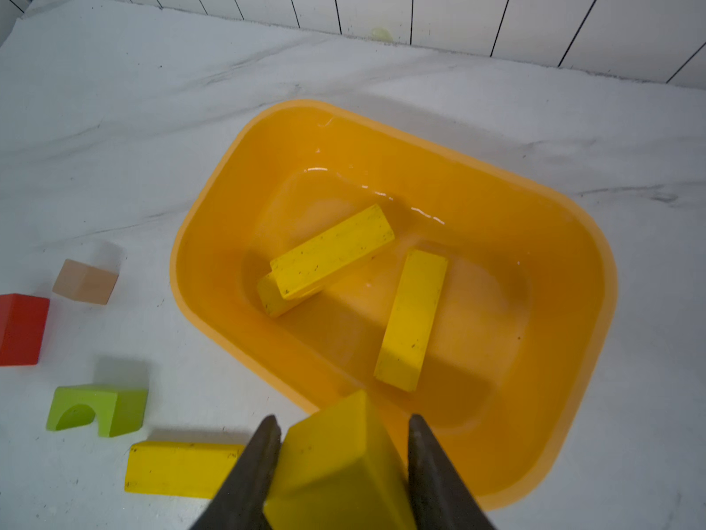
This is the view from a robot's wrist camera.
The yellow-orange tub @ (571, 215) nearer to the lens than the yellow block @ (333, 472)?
Nope
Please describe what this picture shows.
The picture shows a gripper holding a yellow block near a yellow-orange tub that contains yellow blocks, with several other coloured blocks lying on the pale surface to the left.
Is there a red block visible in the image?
Yes, a red block is visible at the left edge of the image.
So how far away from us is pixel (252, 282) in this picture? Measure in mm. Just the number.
248
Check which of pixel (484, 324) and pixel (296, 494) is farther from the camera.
pixel (484, 324)
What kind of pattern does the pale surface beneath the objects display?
The pale surface displays a marble-like pattern of grey veins.
